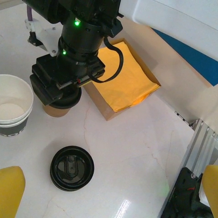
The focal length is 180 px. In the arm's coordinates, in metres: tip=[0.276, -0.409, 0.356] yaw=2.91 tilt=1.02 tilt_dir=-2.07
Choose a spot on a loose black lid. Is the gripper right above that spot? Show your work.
Loose black lid: pixel (72, 167)
Spot straight below the gripper: (49, 201)
Error right in the image ≈ 0.034 m
Error up in the image ≈ 0.065 m
Image right, in the arm's axes = (cos(yaw), sin(yaw)) = (cos(2.91), sin(2.91)) = (-0.973, 0.230)
Image up, in the arm's axes = (-sin(yaw), cos(yaw)) = (-0.230, -0.973)
Move = error right * image right + error up * image up = 0.034 * (-0.973, 0.230) + 0.065 * (-0.230, -0.973) = (-0.048, -0.055) m
New position = tip + move = (0.276, -0.409) + (-0.048, -0.055) = (0.228, -0.464) m
Length of the move = sqrt((-0.048)^2 + (-0.055)^2) = 0.073 m
Lined up (within 0.02 m)? 0.073 >= 0.02, so no
